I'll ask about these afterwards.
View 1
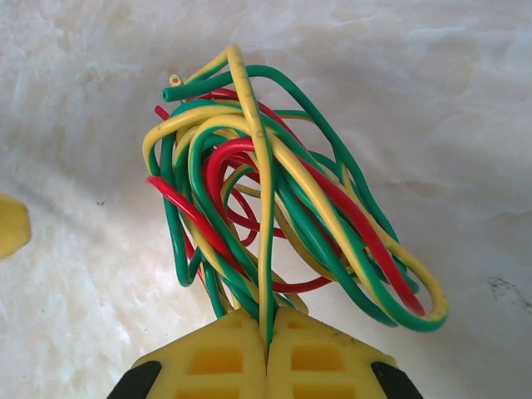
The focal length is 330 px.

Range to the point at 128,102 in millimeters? 229
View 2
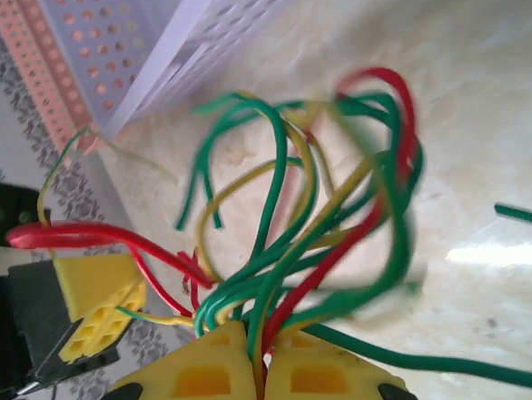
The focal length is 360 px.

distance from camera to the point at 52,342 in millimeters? 172
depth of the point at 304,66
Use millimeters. 205
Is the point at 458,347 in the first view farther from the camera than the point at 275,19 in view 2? no
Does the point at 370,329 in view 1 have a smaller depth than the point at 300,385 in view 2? no
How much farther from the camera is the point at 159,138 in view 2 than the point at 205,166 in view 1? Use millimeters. 341
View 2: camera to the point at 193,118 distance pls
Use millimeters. 335
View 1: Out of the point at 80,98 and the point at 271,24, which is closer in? point at 271,24
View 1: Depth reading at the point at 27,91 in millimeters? 312
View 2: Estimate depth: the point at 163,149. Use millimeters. 426
